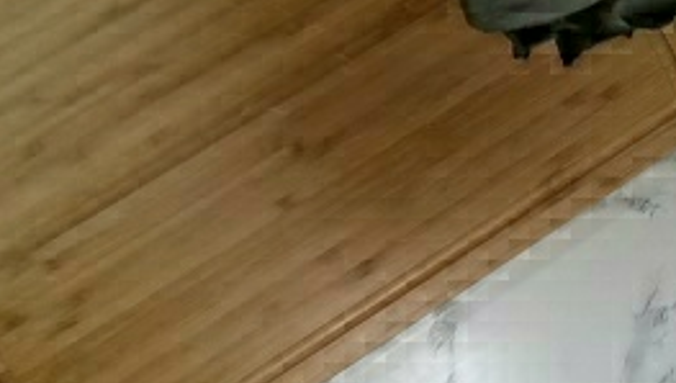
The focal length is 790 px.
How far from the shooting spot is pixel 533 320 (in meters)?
0.407

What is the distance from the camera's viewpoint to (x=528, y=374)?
402 mm

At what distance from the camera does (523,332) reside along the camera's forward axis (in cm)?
40.6

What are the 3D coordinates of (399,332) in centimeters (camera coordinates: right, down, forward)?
(3.2, 7.2, 40.4)

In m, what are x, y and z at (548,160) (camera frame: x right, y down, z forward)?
(0.111, -0.016, 0.409)

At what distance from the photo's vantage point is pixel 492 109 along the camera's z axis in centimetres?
41.6

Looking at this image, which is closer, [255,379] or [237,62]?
[255,379]

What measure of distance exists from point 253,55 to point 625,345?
25.0 centimetres

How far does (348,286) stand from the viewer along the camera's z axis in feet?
1.332

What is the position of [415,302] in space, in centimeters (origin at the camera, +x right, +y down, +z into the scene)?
(3.9, 5.7, 40.4)

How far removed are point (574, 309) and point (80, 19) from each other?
307 mm

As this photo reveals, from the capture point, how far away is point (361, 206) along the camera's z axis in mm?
412

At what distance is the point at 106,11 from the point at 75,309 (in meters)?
0.160

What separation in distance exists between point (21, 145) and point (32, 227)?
0.146 ft

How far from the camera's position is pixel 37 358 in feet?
1.357

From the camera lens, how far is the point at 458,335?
408 millimetres

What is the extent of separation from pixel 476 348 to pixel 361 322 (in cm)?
6.2

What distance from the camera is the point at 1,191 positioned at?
16.95 inches

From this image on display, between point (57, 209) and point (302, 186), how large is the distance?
12.6cm

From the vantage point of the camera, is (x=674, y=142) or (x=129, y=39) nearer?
(x=674, y=142)
